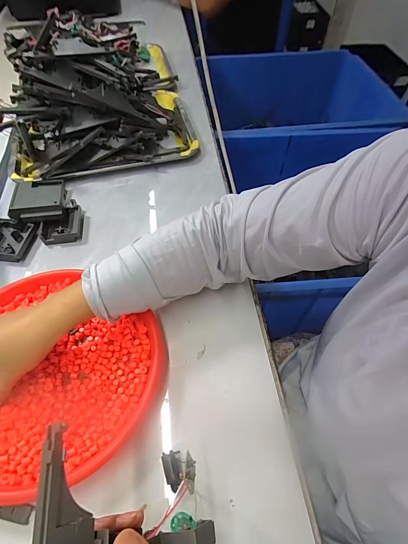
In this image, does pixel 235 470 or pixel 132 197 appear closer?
pixel 235 470

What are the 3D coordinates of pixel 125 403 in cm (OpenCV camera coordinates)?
(-8.6, 14.7, 29.8)

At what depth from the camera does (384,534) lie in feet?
0.680

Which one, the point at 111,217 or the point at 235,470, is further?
the point at 111,217

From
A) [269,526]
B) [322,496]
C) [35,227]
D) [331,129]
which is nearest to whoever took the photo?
[269,526]

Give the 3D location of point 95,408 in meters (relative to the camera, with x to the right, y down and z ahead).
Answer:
(-0.118, 0.150, 0.294)

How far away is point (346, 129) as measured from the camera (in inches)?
32.16

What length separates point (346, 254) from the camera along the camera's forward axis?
0.247 meters

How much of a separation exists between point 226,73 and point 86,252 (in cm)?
110.1

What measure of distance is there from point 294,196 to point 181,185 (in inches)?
12.77

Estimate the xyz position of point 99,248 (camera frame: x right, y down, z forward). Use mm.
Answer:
(-165, -32, 460)

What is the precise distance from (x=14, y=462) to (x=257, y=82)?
1463 mm

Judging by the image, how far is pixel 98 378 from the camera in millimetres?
317

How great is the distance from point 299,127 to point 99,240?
64.2 centimetres

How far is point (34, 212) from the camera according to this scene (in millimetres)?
459

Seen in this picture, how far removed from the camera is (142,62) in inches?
32.99

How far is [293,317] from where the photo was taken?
20.99 inches

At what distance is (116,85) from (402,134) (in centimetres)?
44.4

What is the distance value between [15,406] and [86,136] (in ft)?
1.490

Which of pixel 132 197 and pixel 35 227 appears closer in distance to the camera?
pixel 35 227

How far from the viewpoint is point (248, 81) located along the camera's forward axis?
1.278 meters

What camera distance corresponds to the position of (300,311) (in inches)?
21.01

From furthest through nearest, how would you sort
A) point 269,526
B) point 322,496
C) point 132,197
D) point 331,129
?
1. point 331,129
2. point 132,197
3. point 322,496
4. point 269,526
